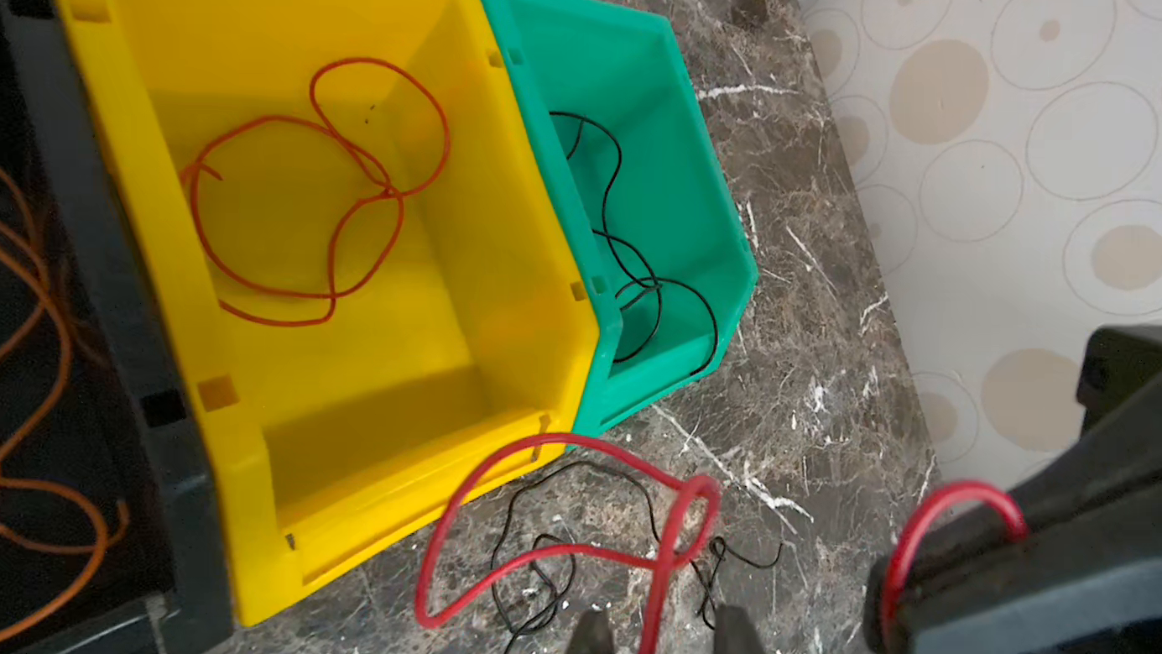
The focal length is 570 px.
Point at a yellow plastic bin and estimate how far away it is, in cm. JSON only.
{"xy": [352, 414], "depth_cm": 21.8}
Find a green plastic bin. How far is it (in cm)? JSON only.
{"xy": [593, 57], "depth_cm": 29.2}
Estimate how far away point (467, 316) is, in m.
0.25
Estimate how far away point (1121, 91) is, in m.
0.54
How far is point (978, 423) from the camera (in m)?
0.65
